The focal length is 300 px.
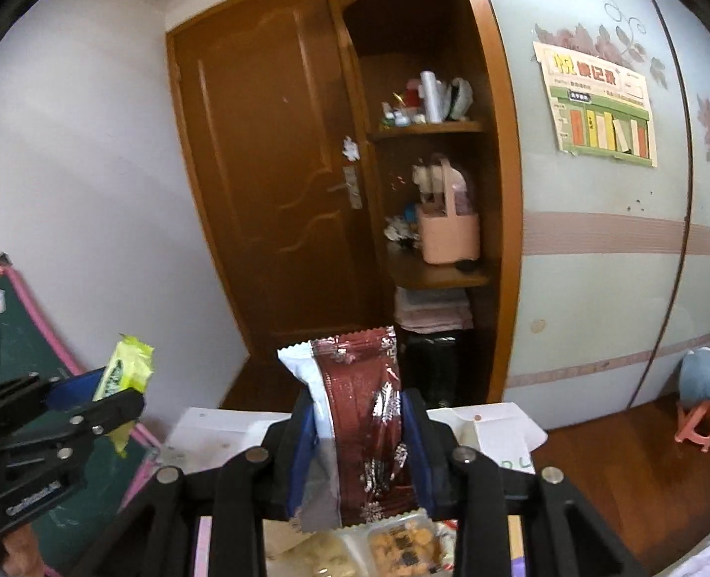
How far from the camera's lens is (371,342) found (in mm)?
118

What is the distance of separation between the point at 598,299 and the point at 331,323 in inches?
49.66

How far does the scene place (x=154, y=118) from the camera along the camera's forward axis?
3.318 feet

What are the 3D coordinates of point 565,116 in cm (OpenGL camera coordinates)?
(50.2, 43.5, -51.1)

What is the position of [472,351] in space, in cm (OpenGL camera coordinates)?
(44.5, -23.3, -106.7)

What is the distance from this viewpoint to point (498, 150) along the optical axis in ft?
1.87

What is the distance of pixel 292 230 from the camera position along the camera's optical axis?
140.3cm

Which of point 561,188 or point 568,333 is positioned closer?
point 561,188

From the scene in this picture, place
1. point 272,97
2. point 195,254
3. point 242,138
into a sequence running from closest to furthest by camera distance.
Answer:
1. point 272,97
2. point 242,138
3. point 195,254

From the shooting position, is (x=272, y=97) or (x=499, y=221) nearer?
(x=499, y=221)

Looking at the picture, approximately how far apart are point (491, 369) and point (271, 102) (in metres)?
1.38

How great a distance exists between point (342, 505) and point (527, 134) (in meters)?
0.76

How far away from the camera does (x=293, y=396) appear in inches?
57.76

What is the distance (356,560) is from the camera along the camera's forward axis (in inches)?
9.92

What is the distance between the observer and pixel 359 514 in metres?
0.09

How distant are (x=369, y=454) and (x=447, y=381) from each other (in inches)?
46.42

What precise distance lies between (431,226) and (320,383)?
801 mm

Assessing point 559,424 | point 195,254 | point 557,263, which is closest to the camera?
point 557,263

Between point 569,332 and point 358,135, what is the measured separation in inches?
42.92

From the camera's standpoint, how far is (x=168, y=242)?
1161 mm

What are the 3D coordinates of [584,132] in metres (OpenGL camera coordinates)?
(0.565, 0.411, -0.514)

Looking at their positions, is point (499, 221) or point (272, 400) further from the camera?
point (272, 400)

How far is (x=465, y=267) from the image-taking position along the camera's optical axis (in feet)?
2.79
